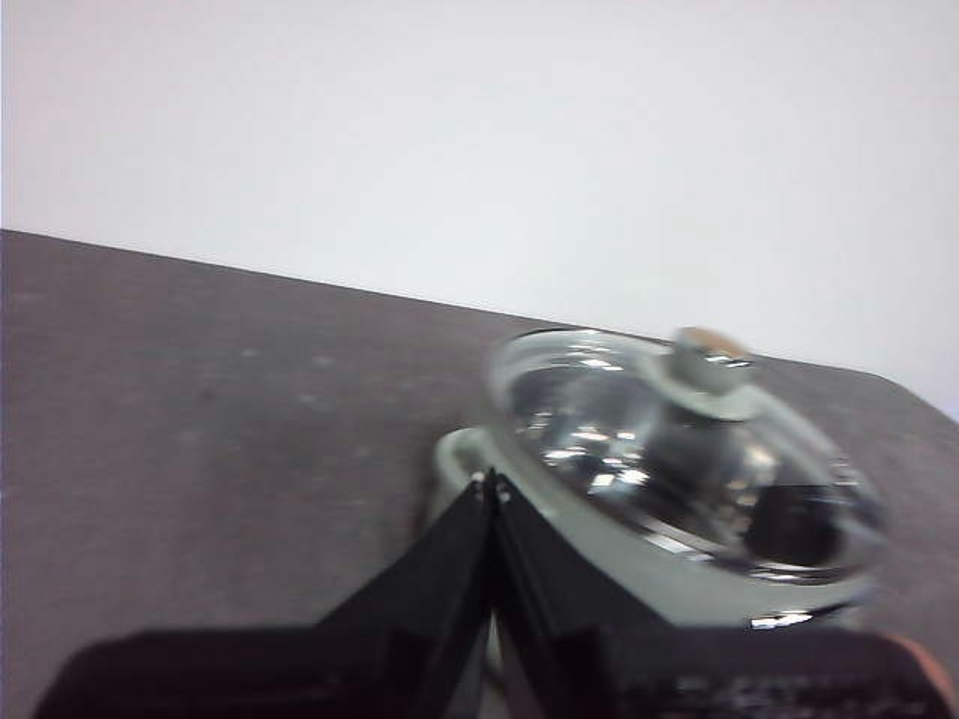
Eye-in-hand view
shift to point the gripper at the pot @ 600,548: Right by 0.050 m, down by 0.116 m
